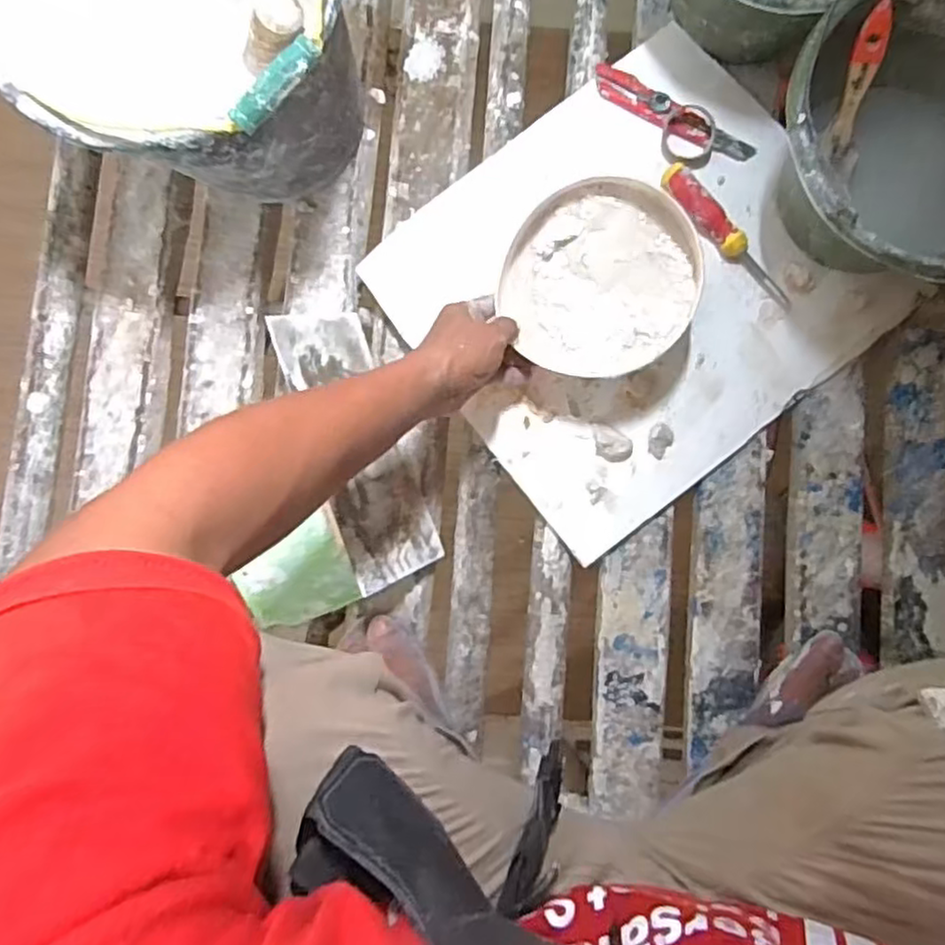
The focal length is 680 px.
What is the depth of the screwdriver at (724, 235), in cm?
68.4
